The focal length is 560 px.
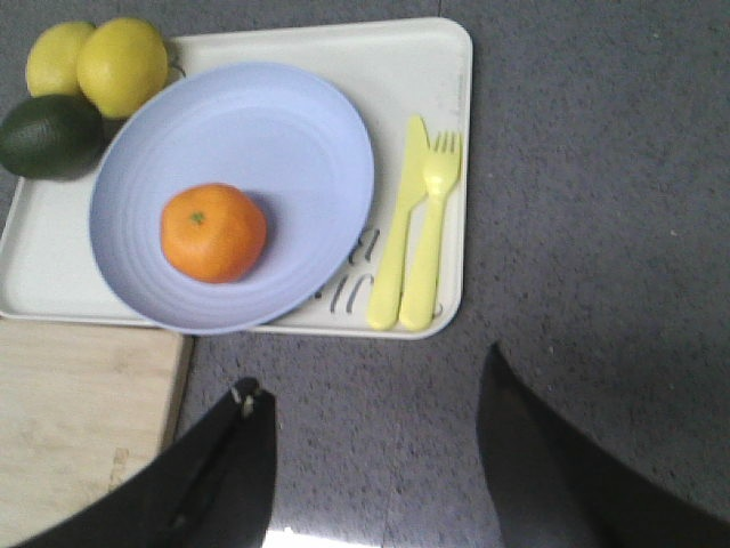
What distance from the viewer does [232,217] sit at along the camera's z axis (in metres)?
0.372

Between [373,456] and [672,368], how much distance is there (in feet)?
0.634

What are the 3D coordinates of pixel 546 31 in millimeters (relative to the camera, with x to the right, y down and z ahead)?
(144, -178, 441)

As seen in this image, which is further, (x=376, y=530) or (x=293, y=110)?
(x=293, y=110)

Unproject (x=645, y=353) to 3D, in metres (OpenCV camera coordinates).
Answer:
(0.177, 0.058, 0.353)

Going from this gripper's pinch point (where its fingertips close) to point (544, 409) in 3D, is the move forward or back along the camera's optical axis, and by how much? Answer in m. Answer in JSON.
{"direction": "back", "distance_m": 0.023}

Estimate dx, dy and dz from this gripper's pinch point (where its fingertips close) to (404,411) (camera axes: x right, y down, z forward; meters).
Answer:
(0.025, 0.067, 0.254)

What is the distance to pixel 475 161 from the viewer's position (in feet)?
1.367

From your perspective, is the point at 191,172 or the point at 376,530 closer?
the point at 376,530

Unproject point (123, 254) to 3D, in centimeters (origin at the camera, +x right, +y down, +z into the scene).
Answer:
(-18.2, -0.5, 43.2)

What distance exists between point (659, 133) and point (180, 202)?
1.097ft

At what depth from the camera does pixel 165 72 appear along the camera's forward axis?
476 millimetres

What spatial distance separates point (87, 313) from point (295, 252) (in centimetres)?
16.8

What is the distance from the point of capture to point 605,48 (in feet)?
1.396

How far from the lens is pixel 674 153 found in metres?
0.389

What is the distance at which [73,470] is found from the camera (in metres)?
0.389

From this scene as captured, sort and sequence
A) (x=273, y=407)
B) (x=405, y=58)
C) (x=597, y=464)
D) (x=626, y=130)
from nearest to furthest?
(x=597, y=464) → (x=273, y=407) → (x=626, y=130) → (x=405, y=58)

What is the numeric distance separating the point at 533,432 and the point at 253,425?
0.155ft

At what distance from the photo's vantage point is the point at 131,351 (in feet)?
1.334

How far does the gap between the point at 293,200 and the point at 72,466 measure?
0.794ft

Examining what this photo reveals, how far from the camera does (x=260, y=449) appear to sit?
4.12 inches

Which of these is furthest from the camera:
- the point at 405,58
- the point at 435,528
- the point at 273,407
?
the point at 405,58

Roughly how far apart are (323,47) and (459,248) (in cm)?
21.6

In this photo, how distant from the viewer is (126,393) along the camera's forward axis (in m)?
0.398

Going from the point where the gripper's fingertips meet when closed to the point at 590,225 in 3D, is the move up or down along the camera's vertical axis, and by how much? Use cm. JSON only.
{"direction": "up", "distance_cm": 5.6}

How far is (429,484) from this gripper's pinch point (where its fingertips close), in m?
0.263

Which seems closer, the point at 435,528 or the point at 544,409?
the point at 544,409
